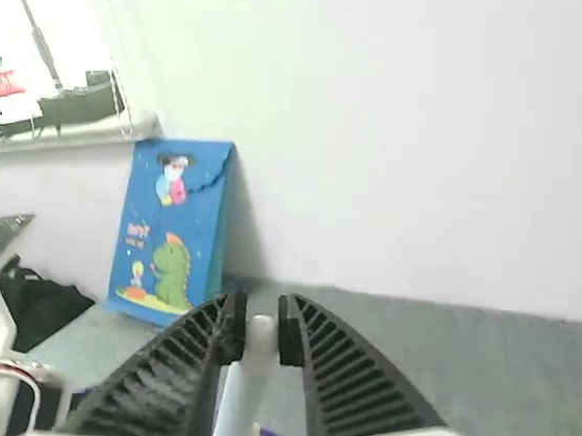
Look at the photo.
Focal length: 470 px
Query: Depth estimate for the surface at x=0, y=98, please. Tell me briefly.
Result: I'd estimate 910 mm.
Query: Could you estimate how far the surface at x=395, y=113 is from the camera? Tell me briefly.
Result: Around 511 mm.
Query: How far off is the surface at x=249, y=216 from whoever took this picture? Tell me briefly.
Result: 683 mm or so.
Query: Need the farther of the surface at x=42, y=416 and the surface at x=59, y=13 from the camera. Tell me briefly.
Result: My answer is the surface at x=59, y=13.
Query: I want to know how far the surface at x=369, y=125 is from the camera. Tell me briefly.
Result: 532 mm from the camera.
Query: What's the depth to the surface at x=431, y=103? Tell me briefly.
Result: It's about 487 mm away.
